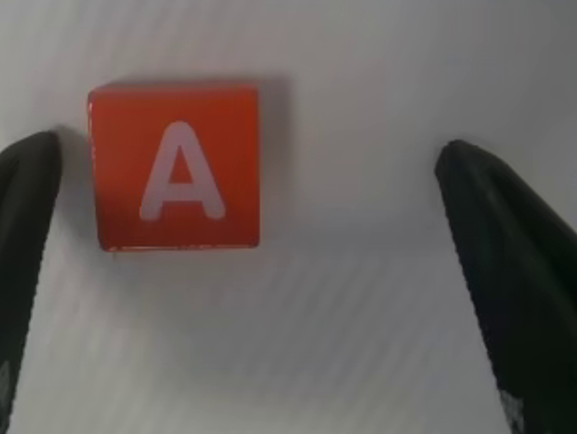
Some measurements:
### would the block be more than 1 cm across
Answer yes or no.
Yes

